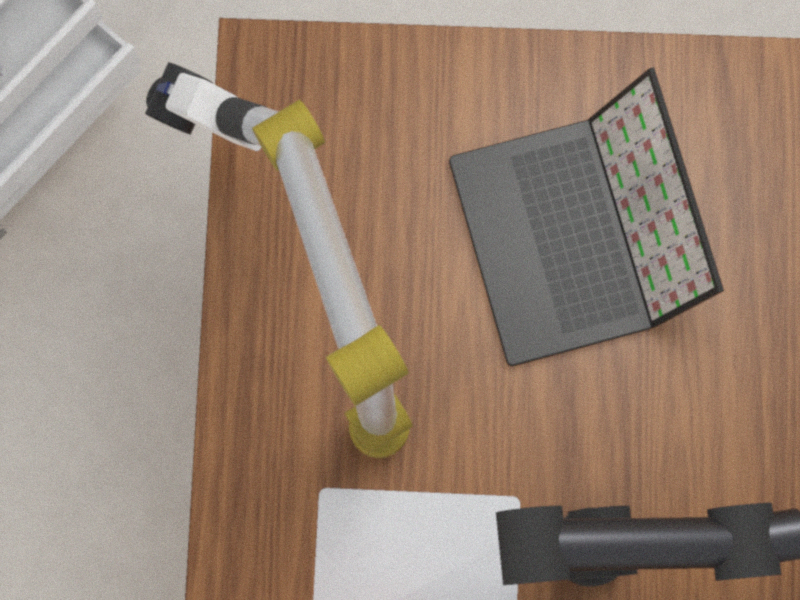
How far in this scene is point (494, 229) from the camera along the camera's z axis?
238.9cm

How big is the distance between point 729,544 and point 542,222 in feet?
1.868

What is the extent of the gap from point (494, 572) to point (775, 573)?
426 millimetres

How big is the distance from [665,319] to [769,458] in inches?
9.51

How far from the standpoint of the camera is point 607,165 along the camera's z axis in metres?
2.391

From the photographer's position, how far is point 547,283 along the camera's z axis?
93.50 inches

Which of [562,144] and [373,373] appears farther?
[562,144]

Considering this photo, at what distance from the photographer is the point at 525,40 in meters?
2.452

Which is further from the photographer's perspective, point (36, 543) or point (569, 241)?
point (36, 543)

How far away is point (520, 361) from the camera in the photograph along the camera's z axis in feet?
7.725

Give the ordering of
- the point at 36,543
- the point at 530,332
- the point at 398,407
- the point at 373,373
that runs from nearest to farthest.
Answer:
the point at 373,373 < the point at 398,407 < the point at 530,332 < the point at 36,543

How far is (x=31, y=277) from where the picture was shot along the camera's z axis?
3.142 metres

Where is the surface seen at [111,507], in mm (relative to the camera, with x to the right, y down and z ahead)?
(-519, 374, 3065)

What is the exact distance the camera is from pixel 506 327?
236.3cm

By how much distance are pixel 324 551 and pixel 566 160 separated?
2.110 ft

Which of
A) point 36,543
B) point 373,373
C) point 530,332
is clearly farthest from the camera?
point 36,543

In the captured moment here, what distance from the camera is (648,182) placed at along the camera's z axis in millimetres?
2299

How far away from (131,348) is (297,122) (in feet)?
3.757

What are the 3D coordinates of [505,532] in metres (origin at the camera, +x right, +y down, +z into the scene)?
(0.124, 0.274, 2.009)

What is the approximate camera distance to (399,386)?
236.0 cm

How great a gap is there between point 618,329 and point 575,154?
257 millimetres

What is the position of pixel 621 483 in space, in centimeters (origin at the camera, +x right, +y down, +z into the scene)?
(30.4, 25.2, 233.6)
